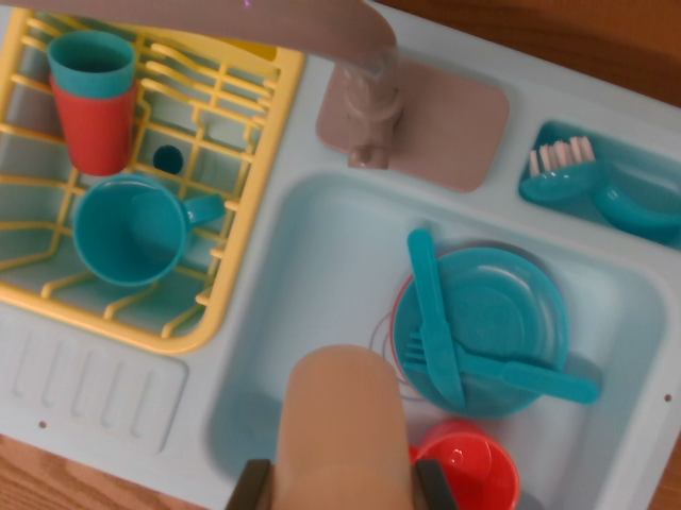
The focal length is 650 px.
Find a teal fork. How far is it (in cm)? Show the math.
Pixel: (432, 319)
Edge pixels: (415, 231), (449, 402)
Size in pixels = √((449 - 415)² + (402 - 231)²) = 174 px
True size ≈ 10.2 cm
Depth = focal length · true size / size in pixels = 650 · 10.2 / 174 = 38.1 cm
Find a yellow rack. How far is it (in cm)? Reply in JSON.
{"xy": [229, 244], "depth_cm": 32.3}
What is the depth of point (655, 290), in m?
0.327
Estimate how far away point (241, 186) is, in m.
0.386
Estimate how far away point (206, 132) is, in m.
0.385
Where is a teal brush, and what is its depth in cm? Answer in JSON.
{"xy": [596, 181], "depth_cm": 31.0}
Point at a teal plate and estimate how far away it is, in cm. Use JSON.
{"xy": [500, 319], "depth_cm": 37.9}
